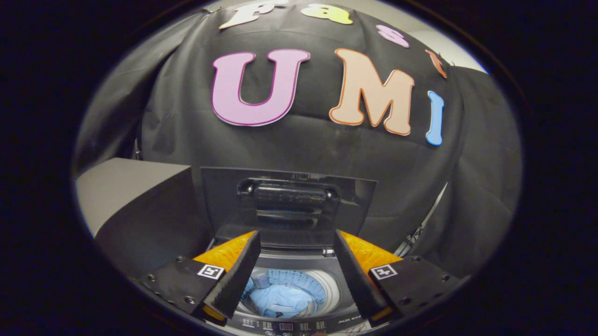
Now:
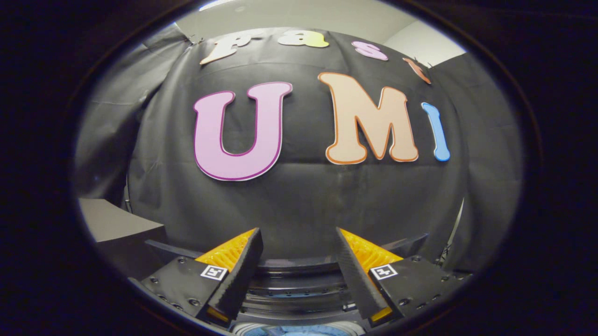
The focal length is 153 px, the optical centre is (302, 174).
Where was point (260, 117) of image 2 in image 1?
[278, 77]
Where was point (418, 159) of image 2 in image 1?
[409, 135]
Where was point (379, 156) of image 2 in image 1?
[374, 123]
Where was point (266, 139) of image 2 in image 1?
[281, 94]
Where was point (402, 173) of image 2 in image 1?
[391, 143]
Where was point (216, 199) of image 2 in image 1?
[228, 142]
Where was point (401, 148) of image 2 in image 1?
[395, 122]
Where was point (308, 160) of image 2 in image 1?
[314, 115]
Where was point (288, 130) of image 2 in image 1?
[301, 90]
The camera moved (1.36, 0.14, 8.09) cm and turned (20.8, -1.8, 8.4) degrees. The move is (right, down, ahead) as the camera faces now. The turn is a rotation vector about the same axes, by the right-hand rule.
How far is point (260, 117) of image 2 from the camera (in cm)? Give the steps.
In image 1: (278, 77)
Lens distortion: too large to triangulate
Depth by eye: about 34.8 cm
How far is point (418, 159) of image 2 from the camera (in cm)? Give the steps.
In image 1: (409, 135)
Lens distortion: too large to triangulate
Depth by eye: about 38.0 cm
